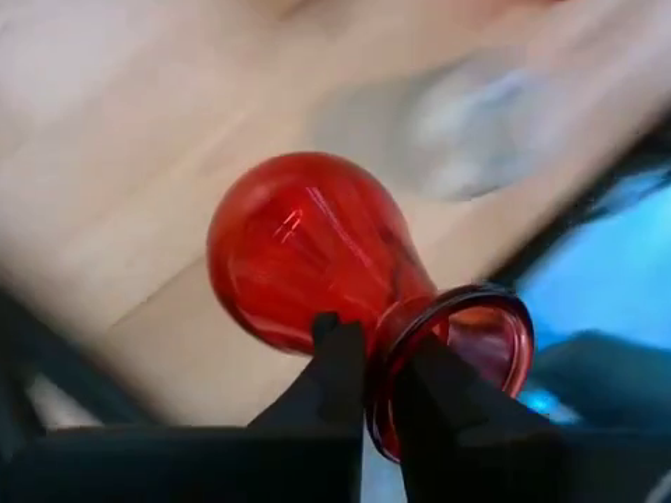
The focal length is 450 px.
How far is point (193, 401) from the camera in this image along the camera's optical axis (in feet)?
0.890

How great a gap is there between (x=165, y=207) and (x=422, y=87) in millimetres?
167

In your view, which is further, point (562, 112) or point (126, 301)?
point (562, 112)

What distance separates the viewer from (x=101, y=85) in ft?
0.706

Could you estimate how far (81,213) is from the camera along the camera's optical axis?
0.738 ft

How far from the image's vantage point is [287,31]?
0.790 feet

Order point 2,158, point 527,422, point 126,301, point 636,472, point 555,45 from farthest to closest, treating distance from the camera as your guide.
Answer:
point 555,45 > point 126,301 > point 2,158 > point 527,422 > point 636,472

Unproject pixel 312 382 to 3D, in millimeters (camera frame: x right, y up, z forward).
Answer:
(-4, -21, 71)

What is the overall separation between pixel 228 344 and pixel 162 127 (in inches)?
5.05

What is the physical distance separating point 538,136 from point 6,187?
321 millimetres

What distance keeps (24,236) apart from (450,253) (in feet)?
0.826

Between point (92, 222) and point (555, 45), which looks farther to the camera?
point (555, 45)

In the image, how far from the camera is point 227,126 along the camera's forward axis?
0.791 feet

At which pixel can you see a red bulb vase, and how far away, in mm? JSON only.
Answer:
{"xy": [313, 266], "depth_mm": 126}

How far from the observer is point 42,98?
20.8 centimetres

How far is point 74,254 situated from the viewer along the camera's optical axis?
0.228m

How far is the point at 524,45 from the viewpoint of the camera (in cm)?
29.7

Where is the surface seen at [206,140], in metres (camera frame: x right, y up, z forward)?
(-0.068, 0.059, 0.239)
